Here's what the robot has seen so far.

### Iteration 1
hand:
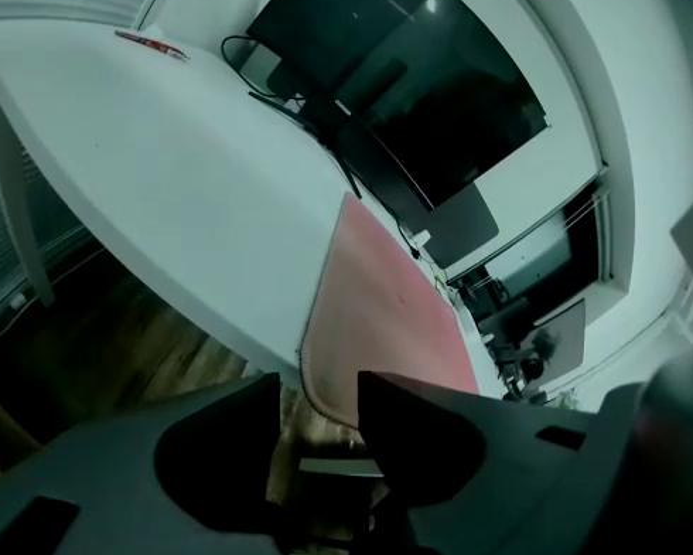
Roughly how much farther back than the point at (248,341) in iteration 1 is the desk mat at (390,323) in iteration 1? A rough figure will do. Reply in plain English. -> It's 5 inches farther away.
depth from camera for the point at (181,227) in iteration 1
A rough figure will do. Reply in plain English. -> I'd estimate 4 inches.

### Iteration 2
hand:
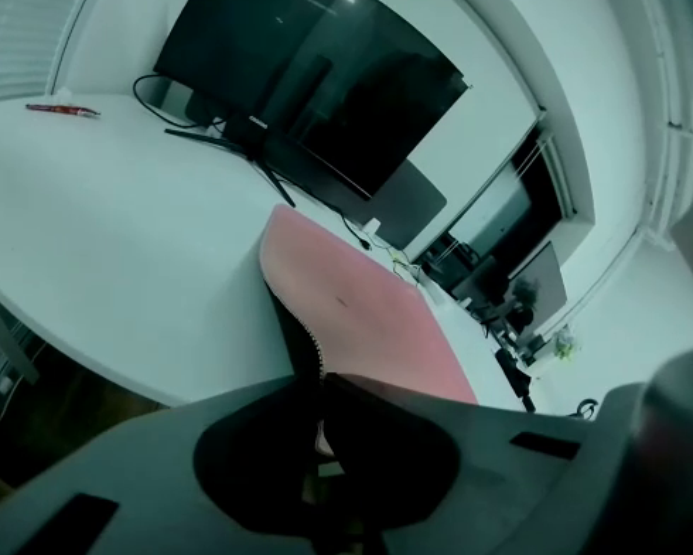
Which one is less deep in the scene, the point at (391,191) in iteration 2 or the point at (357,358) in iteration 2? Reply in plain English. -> Looks like the point at (357,358) in iteration 2.
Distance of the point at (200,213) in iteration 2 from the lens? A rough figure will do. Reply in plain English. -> I'd say 9 inches.

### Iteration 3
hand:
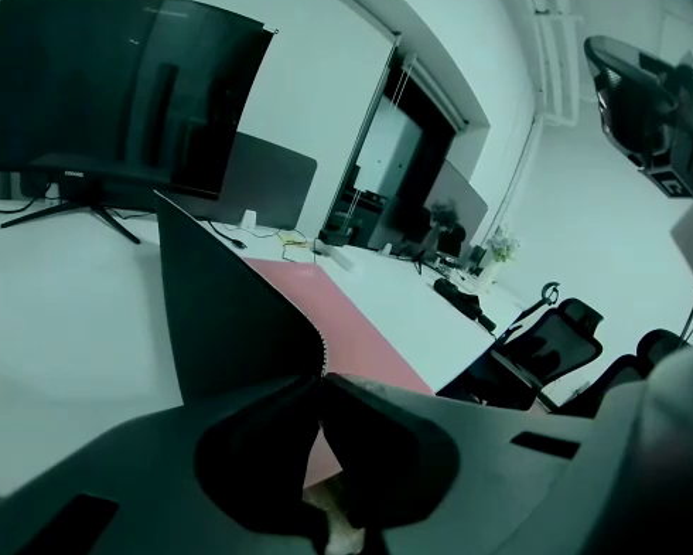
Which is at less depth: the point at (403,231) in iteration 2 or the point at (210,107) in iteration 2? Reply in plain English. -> Looks like the point at (210,107) in iteration 2.
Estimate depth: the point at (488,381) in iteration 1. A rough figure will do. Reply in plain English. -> I'd say 24 inches.
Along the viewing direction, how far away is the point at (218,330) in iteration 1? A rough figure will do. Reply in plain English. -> Around 4 inches.
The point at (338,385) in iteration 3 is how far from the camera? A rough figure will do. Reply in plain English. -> Close to 4 inches.
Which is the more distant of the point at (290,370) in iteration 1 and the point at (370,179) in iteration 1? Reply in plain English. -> Probably the point at (370,179) in iteration 1.
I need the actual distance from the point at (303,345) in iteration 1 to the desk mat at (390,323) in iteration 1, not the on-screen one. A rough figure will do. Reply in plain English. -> Somewhere around 5 inches.
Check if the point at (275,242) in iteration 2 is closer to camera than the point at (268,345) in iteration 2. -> No.
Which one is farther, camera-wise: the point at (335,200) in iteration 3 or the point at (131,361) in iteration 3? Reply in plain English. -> I'd go with the point at (335,200) in iteration 3.
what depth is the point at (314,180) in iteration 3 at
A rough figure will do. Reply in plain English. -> Looks like 35 inches.
